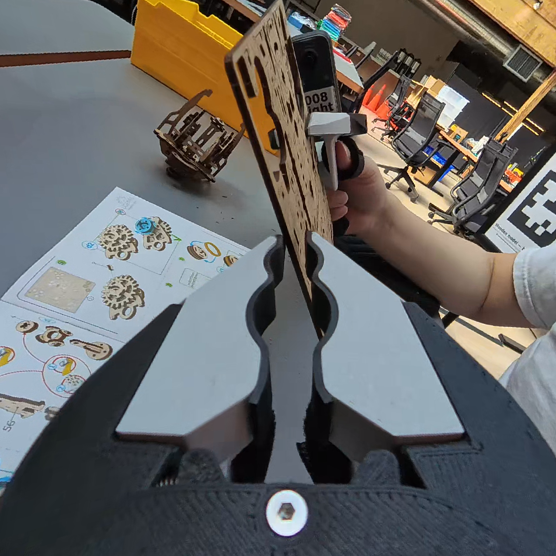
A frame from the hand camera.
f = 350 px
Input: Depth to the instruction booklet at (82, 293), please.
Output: 22.7 centimetres
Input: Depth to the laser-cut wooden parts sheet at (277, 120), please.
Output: 15.2 centimetres
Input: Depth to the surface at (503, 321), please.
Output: 43.8 centimetres
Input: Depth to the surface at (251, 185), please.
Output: 46.5 centimetres
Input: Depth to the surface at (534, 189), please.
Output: 86.0 centimetres
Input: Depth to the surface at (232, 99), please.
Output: 55.1 centimetres
